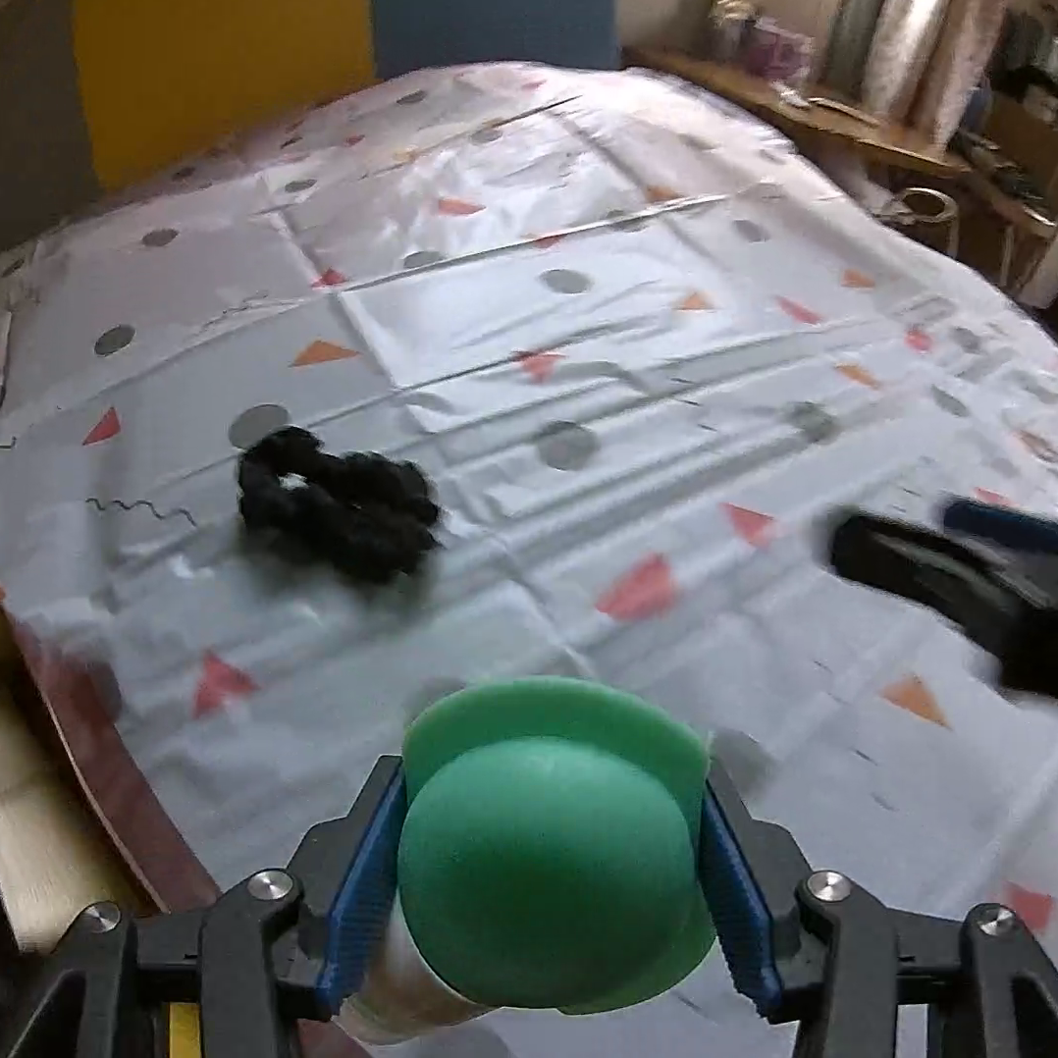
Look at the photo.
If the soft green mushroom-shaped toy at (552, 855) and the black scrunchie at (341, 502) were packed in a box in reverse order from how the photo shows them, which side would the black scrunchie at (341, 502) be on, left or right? right
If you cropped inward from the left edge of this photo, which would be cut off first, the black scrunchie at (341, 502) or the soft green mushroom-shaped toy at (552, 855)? the black scrunchie
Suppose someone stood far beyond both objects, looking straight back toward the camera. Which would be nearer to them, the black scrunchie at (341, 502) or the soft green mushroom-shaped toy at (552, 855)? the black scrunchie
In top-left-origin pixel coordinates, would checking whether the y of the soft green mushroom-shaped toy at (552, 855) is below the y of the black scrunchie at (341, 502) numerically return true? no
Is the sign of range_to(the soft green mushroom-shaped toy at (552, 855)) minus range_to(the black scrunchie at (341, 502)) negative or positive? negative
